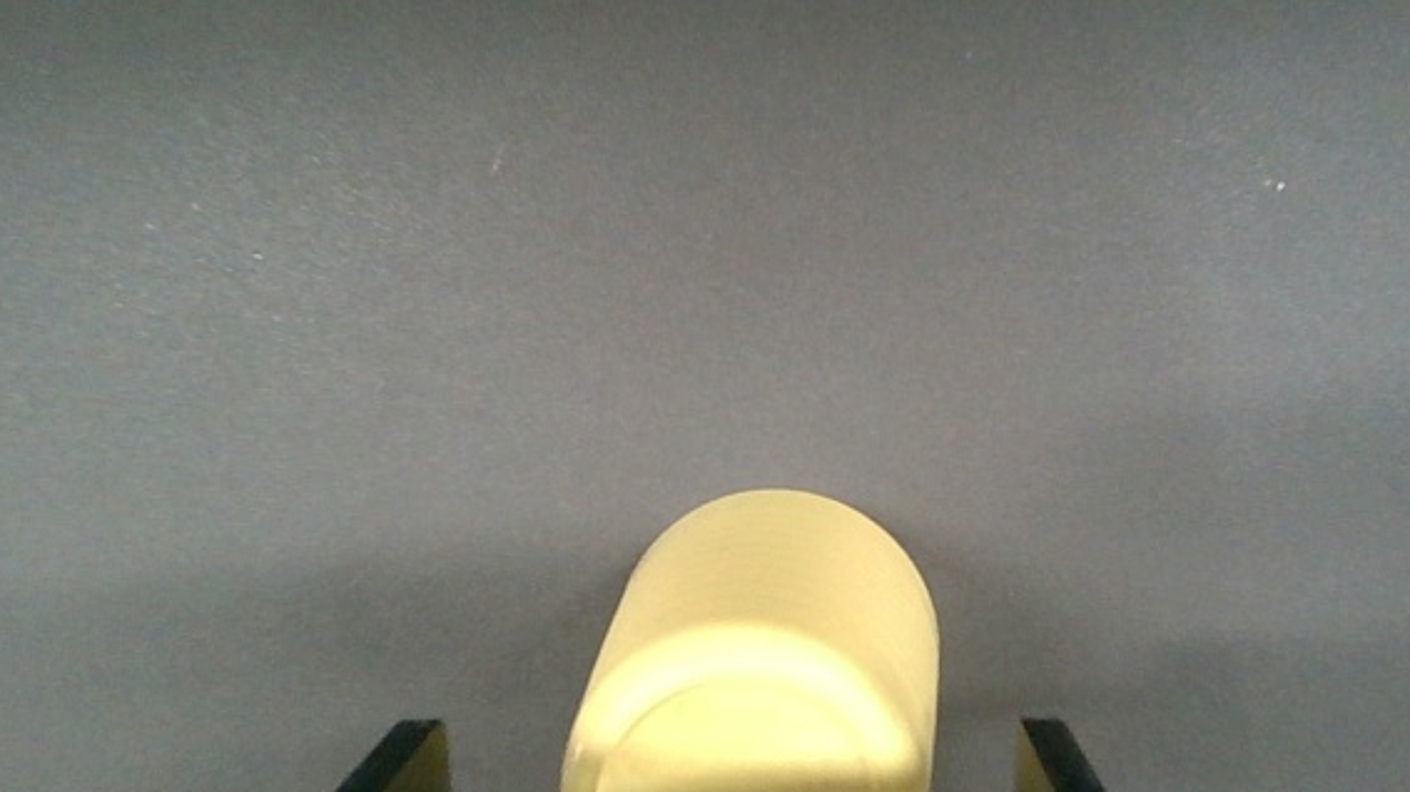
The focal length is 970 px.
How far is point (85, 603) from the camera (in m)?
0.23
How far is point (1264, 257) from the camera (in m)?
0.22
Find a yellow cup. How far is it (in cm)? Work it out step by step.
Location: (746, 785)
Edge pixels: (580, 711), (929, 755)
Size in pixels = √((929 − 580)² + (755 − 711)²) = 352 px
Real size ≈ 5.5 cm
Depth = focal length × real size ÷ size in pixels = 970 × 5.5 ÷ 352 = 15.2 cm
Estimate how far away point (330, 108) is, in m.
0.22
